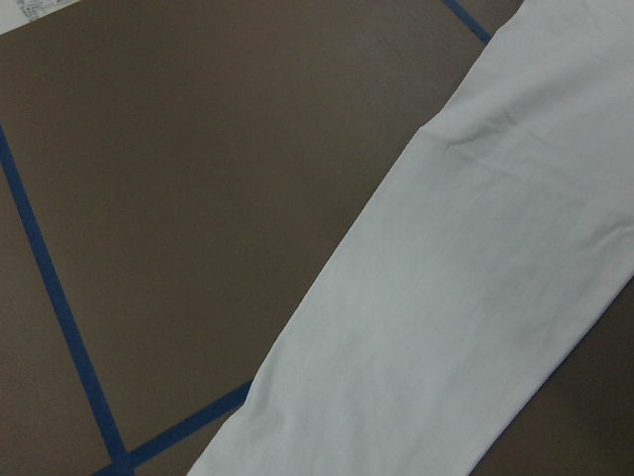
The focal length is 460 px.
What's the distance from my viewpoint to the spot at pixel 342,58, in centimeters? roughly 38.9 centimeters
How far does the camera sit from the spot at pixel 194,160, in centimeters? roughly 35.7 centimeters
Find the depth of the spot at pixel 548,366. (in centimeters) roughly 29.0 centimeters
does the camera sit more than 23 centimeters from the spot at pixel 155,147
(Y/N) Y
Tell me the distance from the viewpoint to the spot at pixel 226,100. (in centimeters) roughly 37.7 centimeters
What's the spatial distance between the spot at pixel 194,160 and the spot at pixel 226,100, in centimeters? roughly 6.0 centimeters
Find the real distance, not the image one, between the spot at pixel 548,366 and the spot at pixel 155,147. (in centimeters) roughly 32.1 centimeters
